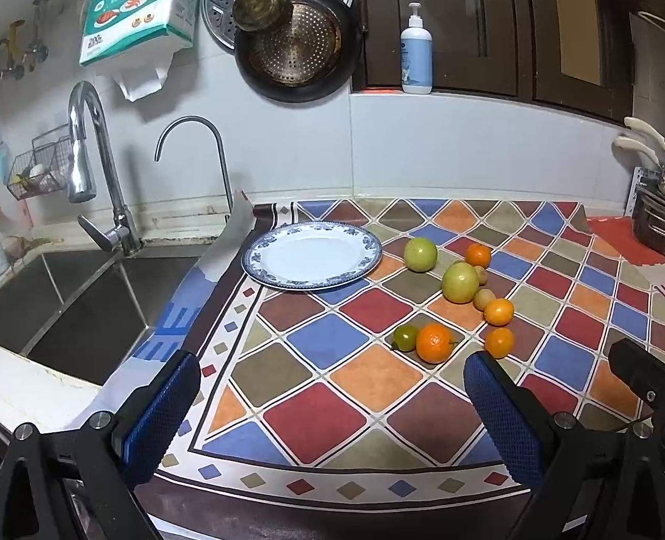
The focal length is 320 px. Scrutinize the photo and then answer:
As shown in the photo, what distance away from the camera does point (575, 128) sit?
1.633 ft

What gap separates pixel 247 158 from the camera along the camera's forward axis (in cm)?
60.4

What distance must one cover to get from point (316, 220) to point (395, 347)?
360 mm

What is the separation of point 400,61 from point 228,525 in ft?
2.436

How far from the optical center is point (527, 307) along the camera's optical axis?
370mm

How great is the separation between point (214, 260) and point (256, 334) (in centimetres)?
19.6

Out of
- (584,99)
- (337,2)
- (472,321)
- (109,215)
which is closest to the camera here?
(472,321)

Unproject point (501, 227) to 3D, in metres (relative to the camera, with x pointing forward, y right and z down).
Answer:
(0.575, 0.339, -0.083)

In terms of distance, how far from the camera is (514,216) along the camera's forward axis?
576mm

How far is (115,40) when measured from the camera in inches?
14.09

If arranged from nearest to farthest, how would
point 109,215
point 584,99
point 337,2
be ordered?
point 337,2 → point 584,99 → point 109,215

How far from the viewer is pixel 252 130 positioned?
572mm

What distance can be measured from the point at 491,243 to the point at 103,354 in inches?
25.85

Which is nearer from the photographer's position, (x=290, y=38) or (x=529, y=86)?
(x=290, y=38)

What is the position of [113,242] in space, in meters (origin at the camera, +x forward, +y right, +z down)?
(0.544, -0.449, -0.054)

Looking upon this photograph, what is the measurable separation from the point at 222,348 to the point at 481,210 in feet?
1.738

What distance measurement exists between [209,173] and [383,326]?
49.2cm

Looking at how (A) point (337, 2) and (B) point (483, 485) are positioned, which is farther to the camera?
(A) point (337, 2)

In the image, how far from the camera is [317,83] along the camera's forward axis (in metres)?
0.490

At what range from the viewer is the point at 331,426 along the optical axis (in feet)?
0.835

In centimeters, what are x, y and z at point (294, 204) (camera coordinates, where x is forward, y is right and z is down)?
(61.5, -7.4, -12.9)

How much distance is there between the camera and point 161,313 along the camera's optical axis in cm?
44.5

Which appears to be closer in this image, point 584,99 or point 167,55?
point 167,55
